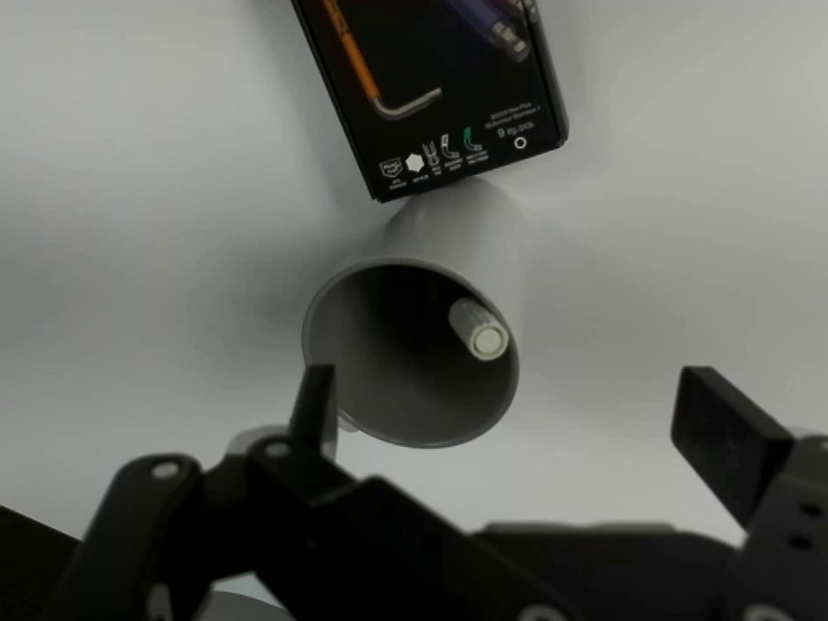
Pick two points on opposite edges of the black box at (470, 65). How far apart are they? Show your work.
Actual size ≈ 9.7 cm
Edges: (334, 101), (547, 45)
Size in pixels = √((547 − 334)² + (101 − 45)²) = 220 px
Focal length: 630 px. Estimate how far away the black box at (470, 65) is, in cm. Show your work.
Depth = focal length × actual size ÷ size in pixels = 630 × 9.7 ÷ 220 = 27.8 cm
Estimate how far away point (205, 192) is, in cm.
37.8
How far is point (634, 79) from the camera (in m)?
0.289
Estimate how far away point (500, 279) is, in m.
0.237
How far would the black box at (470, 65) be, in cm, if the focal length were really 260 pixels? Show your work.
Depth = focal length × actual size ÷ size in pixels = 260 × 9.7 ÷ 220 = 11.5 cm
